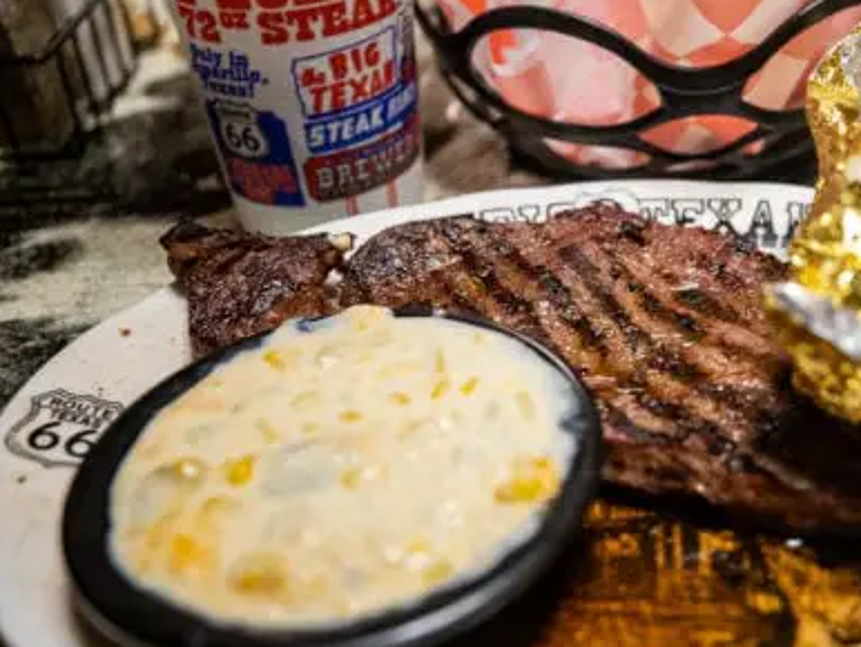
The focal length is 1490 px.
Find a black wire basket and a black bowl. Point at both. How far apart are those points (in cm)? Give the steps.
Black wire basket: at (670, 83), depth ≈ 51.2 cm
Black bowl: at (304, 645), depth ≈ 33.4 cm
Difference in the image plane ≈ 16.9 cm
Depth difference = 51.2 − 33.4 = 17.8 cm
Straight-line distance = √(difference in the image plane² + depth difference²) = √(16.9² + 17.8²) = 24.5 cm
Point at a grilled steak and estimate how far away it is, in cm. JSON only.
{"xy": [650, 353], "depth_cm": 44.1}
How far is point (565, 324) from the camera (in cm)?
45.0
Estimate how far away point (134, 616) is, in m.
0.339
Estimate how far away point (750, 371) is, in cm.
43.1
